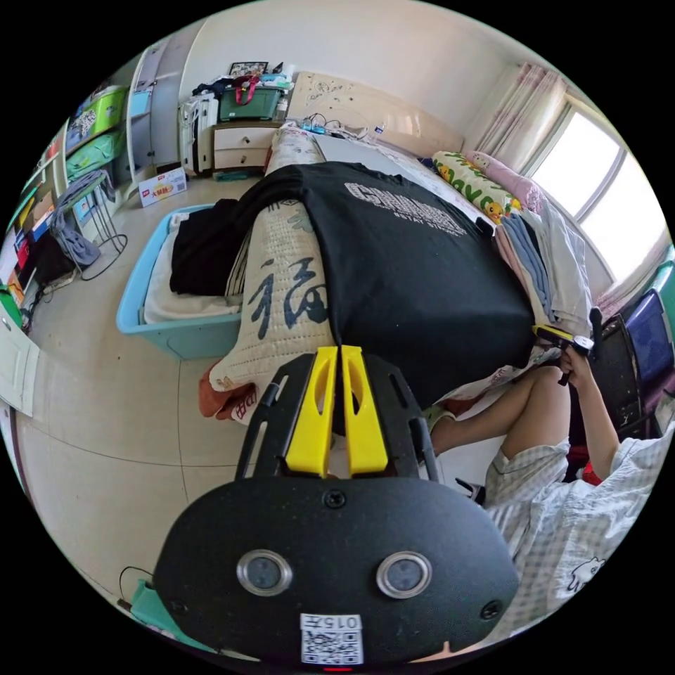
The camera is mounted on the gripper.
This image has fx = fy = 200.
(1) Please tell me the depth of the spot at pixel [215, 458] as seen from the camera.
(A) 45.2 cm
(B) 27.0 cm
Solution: A
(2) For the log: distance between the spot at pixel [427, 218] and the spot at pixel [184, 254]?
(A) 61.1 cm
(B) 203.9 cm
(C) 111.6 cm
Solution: A
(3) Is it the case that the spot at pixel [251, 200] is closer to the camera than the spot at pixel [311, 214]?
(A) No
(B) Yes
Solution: A
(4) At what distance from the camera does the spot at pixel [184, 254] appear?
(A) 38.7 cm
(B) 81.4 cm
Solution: A
